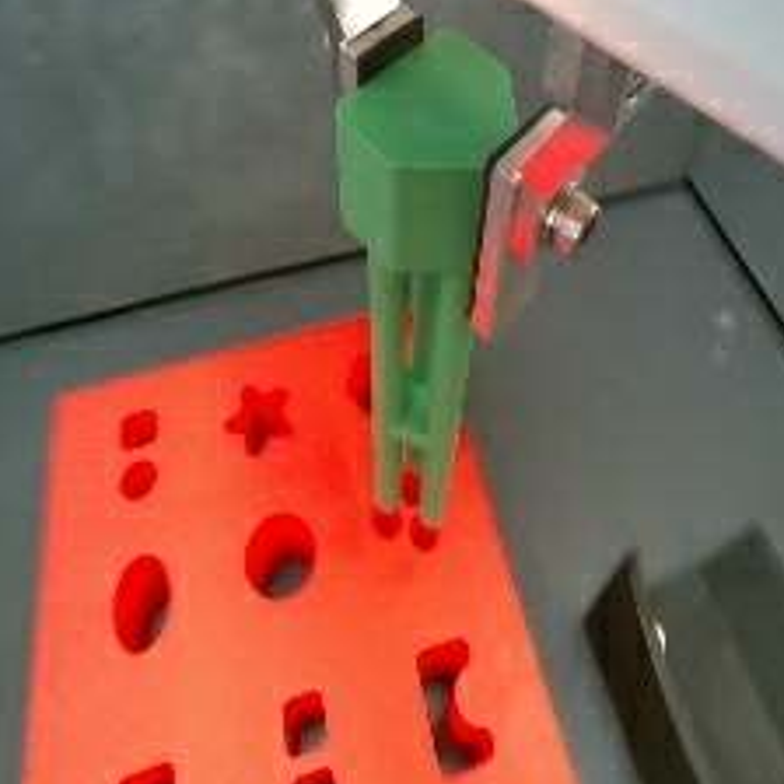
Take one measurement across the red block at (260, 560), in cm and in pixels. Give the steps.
Physical size ~ 23.6 cm
Edge pixels: (43, 560), (505, 560)
Apparent size = 505 - 43 = 462 px
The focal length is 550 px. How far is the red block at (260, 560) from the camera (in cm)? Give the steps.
Distance = focal length * physical size / apparent size = 550 * 23.6 / 462 = 28.1 cm
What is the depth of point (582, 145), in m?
0.103
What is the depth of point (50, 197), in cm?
38.9
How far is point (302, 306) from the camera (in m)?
0.425
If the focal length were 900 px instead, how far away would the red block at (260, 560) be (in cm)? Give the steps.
Distance = focal length * physical size / apparent size = 900 * 23.6 / 462 = 46.0 cm
